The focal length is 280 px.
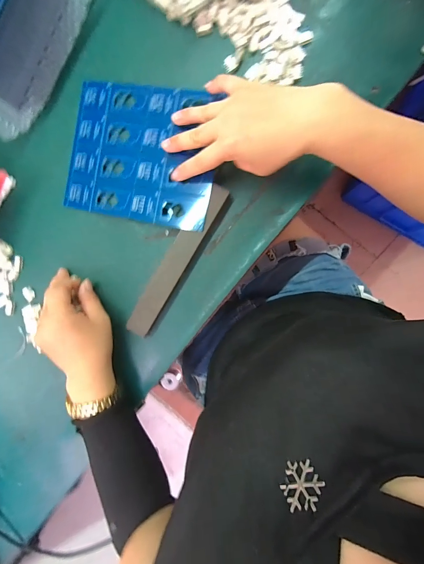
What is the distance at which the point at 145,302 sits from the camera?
13.46 inches

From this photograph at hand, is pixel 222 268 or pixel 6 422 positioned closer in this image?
pixel 222 268

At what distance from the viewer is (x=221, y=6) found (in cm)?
31.5

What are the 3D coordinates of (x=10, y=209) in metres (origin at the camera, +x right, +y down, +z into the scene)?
(-0.275, -0.099, 0.377)

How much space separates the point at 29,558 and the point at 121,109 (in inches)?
28.22

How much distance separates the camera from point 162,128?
33.2 centimetres

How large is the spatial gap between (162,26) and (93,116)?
0.447 feet

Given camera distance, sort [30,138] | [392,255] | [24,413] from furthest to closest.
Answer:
[392,255] → [24,413] → [30,138]

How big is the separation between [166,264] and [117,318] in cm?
9.6

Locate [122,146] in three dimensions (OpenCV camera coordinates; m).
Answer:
(-0.111, -0.169, 0.344)

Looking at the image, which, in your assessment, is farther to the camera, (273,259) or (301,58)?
(273,259)

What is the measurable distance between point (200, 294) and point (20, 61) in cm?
36.3

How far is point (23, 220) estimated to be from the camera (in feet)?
1.231

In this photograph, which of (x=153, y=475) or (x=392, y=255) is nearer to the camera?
(x=153, y=475)

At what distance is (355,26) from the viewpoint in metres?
0.322

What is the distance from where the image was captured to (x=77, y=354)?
0.305 m

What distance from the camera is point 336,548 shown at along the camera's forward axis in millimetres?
141

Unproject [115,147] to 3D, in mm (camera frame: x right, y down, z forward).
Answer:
(-122, -170, 347)

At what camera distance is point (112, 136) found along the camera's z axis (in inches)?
13.66

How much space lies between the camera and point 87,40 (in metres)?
0.345

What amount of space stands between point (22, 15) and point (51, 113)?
100 millimetres

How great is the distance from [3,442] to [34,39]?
54.5 centimetres

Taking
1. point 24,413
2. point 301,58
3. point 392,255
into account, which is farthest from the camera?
point 392,255
